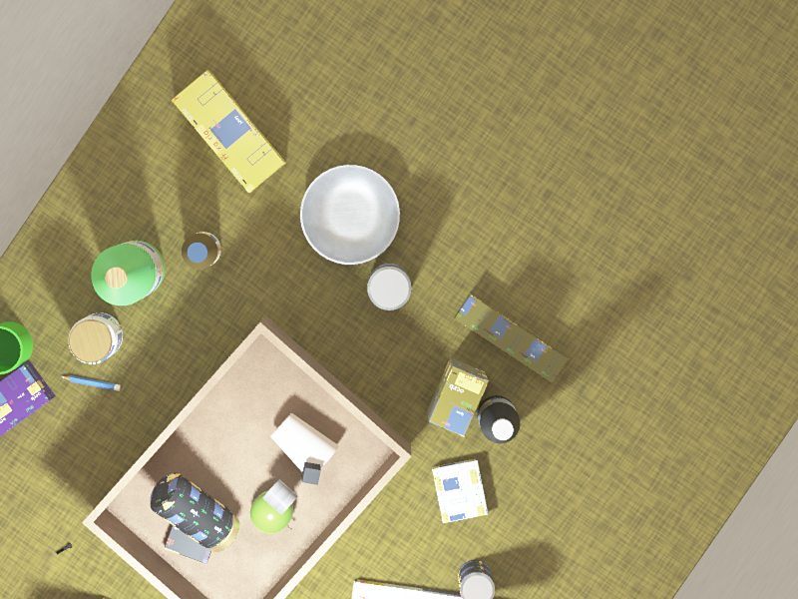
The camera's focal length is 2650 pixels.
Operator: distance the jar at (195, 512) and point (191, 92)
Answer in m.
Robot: 0.63
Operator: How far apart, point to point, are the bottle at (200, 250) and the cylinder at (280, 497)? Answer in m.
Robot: 0.40
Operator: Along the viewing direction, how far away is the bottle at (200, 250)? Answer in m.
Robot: 3.95
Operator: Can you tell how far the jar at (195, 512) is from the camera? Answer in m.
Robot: 3.98
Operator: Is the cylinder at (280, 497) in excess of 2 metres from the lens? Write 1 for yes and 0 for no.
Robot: 1
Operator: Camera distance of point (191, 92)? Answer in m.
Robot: 4.01
